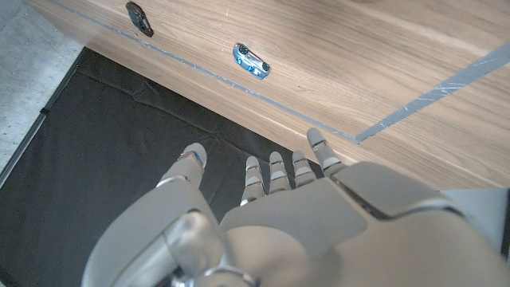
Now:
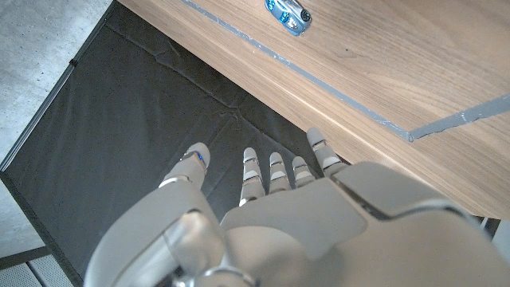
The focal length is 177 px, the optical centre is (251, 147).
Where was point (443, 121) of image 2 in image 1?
[372, 128]
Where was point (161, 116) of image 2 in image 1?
[145, 151]
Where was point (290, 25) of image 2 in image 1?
[255, 73]
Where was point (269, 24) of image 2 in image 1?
[239, 70]
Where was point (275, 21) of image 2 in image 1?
[244, 70]
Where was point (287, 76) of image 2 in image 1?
[258, 104]
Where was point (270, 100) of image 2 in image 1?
[247, 122]
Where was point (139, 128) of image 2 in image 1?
[123, 166]
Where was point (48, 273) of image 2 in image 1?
out of view
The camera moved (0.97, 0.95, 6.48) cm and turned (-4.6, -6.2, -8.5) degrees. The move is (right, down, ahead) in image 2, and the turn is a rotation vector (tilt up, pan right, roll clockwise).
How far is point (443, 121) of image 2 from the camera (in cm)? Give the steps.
In image 1: (372, 128)
Lens distortion: small
With the camera's turn undone = (372, 128) rotated by (4.6, 6.2, 8.5) degrees = (406, 133)
Parallax in x = 406 - 443 = -37 px
Pixels from centre = 406 - 251 = 155 px
Depth = (focal length * move right - pixels from centre * move ahead) / parallax = (177 * 0.97 - 155 * 6.48) / (-37) = (171.69 - 1004.4) / (-37) = -832.71 / (-37) = 22.5 cm
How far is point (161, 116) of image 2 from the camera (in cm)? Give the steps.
In image 1: (145, 151)
Lens distortion: small
With the camera's turn undone = (145, 151) rotated by (4.6, 6.2, 8.5) degrees = (171, 123)
Parallax in x = 171 - 161 = 10 px
Pixels from centre = 171 - 251 = -80 px
Depth = (focal length * move right - pixels from centre * move ahead) / parallax = (177 * 0.97 - (-80) * 6.48) / 10 = (171.69 - (-518.4)) / 10 = 690.09 / 10 = 69.0 cm
